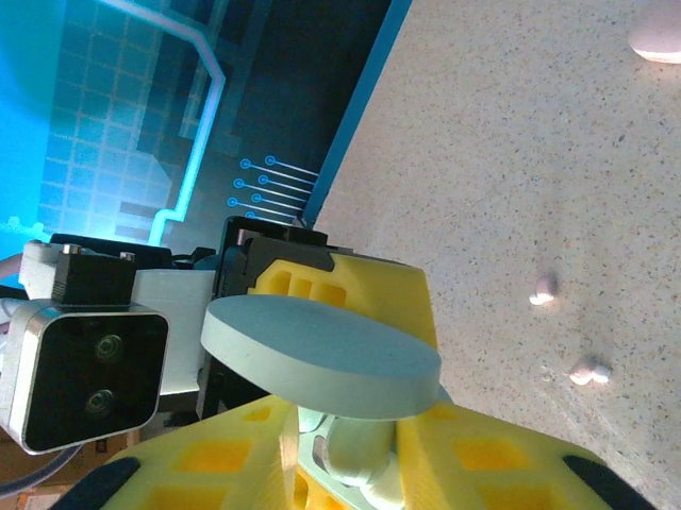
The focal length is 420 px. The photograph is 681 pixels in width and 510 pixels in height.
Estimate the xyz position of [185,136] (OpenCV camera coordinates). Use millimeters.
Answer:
(-245, -193, 649)

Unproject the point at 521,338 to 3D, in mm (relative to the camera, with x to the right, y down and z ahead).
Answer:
(162, 71, 373)

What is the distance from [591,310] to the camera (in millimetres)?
327

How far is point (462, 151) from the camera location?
0.470 meters

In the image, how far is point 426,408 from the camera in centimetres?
7.9

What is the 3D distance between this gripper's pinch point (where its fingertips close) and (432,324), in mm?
44

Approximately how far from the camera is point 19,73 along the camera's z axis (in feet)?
1.744

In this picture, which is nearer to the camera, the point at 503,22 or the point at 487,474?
the point at 487,474

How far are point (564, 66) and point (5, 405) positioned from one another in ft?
1.498

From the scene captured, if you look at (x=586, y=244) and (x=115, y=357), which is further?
(x=586, y=244)

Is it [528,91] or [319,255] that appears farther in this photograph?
[528,91]

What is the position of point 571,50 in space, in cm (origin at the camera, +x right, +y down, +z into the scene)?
(21.0, -19.1, 37.7)

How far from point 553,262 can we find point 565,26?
225mm

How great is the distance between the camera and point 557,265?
35.7 centimetres

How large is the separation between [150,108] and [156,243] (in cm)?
22.7

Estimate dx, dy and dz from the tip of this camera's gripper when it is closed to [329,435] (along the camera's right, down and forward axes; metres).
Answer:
(-0.004, 0.004, -0.003)

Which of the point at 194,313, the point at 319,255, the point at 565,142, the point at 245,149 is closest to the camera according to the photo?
the point at 319,255

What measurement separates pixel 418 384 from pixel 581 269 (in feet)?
1.050

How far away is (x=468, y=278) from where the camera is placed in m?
0.434

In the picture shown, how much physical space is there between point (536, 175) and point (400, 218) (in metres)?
0.189

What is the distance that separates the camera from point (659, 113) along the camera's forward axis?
31.0 centimetres

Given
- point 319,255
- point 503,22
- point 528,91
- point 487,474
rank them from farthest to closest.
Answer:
point 503,22
point 528,91
point 319,255
point 487,474

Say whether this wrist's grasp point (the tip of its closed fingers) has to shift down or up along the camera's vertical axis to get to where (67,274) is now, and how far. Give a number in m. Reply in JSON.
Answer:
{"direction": "up", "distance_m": 0.030}

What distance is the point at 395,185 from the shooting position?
0.561m

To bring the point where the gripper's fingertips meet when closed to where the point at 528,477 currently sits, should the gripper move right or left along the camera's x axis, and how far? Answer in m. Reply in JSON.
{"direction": "right", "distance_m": 0.025}

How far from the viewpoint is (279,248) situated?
0.456 feet

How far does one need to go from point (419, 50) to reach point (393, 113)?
0.088m
